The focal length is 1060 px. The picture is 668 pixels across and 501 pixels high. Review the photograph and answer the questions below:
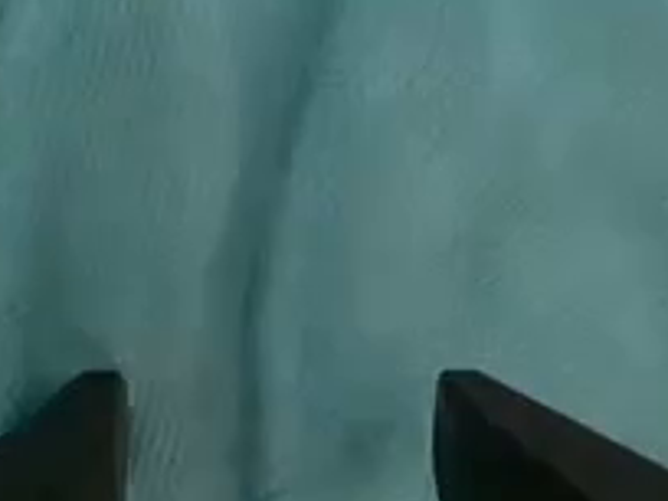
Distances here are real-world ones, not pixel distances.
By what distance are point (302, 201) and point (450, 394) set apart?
2.8 centimetres

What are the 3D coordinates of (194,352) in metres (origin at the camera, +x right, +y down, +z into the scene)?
(-0.016, 0.011, 0.118)

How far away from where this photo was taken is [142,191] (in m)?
0.11

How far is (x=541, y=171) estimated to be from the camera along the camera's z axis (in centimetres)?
13.1

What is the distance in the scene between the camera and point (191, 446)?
0.12 meters

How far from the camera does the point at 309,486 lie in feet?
0.41

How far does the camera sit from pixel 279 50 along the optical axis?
0.12 meters

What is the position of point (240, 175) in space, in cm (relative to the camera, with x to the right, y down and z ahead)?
(-1.1, -0.8, 11.6)

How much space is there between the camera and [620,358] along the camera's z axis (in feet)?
0.47

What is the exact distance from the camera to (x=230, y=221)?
0.12m

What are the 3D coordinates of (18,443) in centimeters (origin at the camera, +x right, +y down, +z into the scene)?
(-2.6, 1.6, 8.4)

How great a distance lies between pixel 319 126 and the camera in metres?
0.12

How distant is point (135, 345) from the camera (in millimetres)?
115
